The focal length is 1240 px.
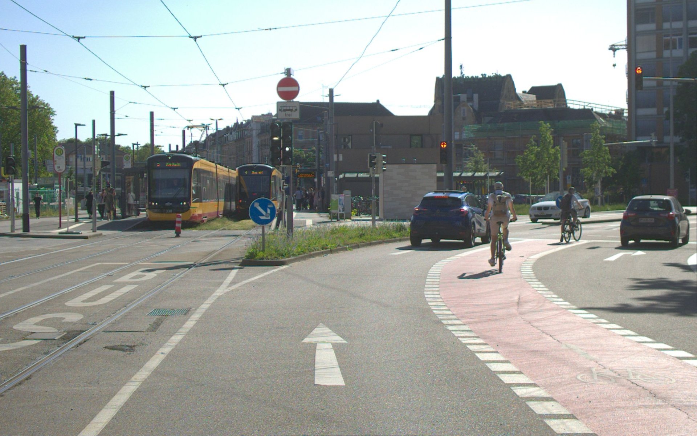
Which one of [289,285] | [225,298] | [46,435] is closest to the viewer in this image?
[46,435]

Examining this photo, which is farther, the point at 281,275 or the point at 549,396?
the point at 281,275

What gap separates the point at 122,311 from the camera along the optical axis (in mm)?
16314

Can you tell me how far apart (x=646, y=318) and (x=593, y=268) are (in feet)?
35.1

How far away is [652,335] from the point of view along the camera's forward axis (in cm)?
1406

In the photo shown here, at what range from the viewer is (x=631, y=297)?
65.0ft

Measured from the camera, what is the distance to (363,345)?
42.0ft

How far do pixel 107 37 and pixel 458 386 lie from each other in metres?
24.3

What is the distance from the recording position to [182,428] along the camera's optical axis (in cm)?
818

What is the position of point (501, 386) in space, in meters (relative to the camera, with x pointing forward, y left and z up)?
(10.11, -1.26, -1.40)

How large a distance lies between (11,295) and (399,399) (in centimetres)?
1086

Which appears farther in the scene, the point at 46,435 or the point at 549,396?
the point at 549,396

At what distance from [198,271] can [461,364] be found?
13673mm

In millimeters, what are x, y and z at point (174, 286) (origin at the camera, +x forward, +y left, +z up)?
(20425, 2818, -1186)

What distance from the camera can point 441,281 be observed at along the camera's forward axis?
22492 millimetres

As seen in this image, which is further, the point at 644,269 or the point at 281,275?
the point at 644,269

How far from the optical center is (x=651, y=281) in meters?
23.4

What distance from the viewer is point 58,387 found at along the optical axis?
986 centimetres

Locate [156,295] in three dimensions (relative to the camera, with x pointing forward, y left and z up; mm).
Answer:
(19219, 2933, -1257)

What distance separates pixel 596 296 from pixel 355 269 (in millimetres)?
6894

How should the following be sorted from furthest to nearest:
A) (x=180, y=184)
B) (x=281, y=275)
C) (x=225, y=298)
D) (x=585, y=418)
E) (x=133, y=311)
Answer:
1. (x=180, y=184)
2. (x=281, y=275)
3. (x=225, y=298)
4. (x=133, y=311)
5. (x=585, y=418)

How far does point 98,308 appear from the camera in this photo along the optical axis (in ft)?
54.9

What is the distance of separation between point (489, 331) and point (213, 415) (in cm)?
616
